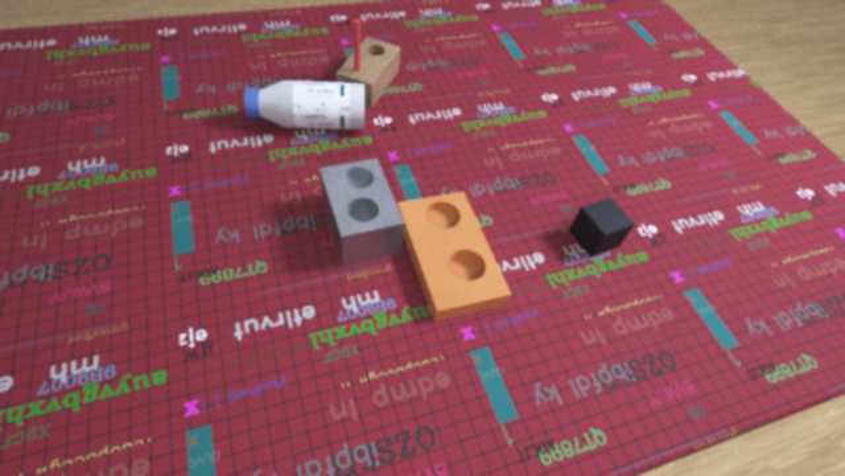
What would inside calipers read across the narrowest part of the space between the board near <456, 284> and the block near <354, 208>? 0.9 centimetres
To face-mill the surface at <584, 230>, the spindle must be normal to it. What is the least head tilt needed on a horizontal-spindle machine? 0°
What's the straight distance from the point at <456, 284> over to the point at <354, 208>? 11.0 centimetres
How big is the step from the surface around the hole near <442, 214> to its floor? 1.1 centimetres
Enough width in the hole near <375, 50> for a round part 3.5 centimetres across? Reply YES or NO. NO
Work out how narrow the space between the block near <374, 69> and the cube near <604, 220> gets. 25.7 centimetres
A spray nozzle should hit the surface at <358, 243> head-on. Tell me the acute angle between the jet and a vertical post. 90°
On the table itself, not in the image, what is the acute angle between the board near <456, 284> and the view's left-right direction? 73°
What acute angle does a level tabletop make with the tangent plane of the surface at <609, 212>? 0°
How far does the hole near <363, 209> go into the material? 1.8 centimetres
